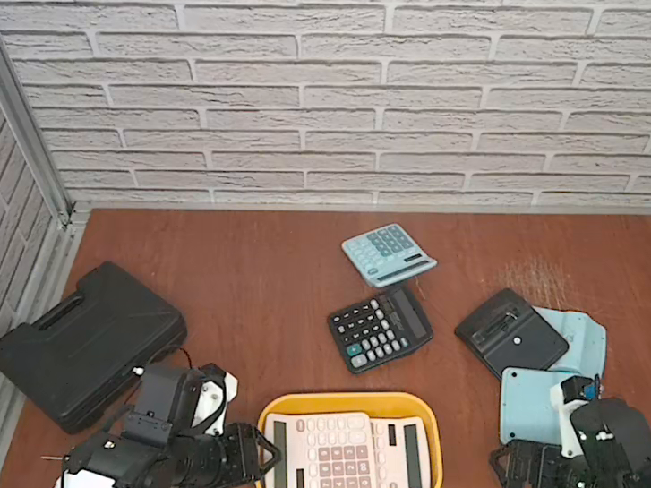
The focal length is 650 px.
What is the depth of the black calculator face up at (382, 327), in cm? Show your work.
True span ≈ 14.6 cm
Edge pixels: (341, 347), (422, 307)
Apparent span = √((422 - 341)² + (347 - 307)²) = 90 px
Distance from the camera = focal length · true span / apparent span = 650 · 14.6 / 90 = 105.4 cm
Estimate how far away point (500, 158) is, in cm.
118.4
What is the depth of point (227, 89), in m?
1.072
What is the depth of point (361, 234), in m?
1.188
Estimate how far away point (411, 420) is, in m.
0.916
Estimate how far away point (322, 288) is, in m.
1.119
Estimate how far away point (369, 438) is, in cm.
88.5
